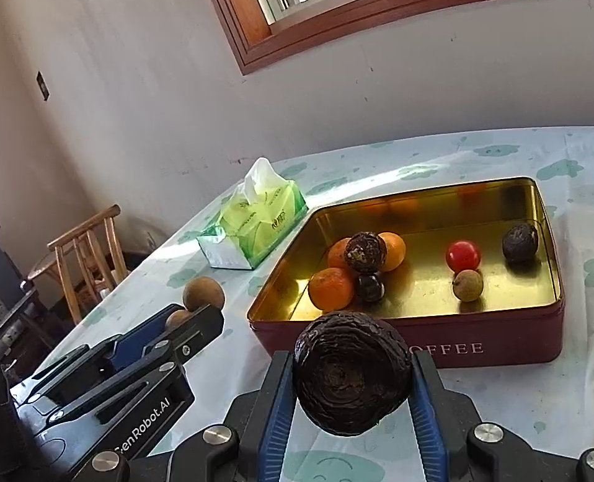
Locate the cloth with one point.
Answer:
(255, 391)

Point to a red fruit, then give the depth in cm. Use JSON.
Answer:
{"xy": [462, 254], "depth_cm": 29.6}

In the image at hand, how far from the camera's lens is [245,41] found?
0.885 m

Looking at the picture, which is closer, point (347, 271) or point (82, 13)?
point (347, 271)

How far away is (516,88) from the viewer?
57.3 cm

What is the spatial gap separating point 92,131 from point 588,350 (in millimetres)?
2207

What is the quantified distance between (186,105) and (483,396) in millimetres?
1243

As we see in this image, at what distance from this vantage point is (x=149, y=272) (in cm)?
62.0

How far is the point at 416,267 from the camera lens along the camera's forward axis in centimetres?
34.5

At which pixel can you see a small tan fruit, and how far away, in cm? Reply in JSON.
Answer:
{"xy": [469, 285], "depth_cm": 26.9}

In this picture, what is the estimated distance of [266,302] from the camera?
327mm

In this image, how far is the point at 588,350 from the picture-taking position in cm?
18.7

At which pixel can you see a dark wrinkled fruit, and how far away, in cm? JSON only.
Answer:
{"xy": [352, 381], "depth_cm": 10.4}

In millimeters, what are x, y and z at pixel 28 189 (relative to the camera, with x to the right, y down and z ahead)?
(-2001, -408, 2297)

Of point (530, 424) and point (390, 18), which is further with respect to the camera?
point (390, 18)

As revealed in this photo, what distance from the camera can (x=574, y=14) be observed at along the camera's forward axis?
423mm

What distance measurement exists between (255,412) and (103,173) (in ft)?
7.663

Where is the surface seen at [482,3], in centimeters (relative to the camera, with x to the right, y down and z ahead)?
(30.7, -43.0, 52.0)

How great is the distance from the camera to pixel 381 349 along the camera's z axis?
10.3 centimetres

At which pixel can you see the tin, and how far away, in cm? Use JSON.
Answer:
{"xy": [478, 349], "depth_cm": 21.6}

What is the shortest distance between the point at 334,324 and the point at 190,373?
0.944ft

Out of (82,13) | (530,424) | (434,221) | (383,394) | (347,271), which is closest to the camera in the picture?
(383,394)
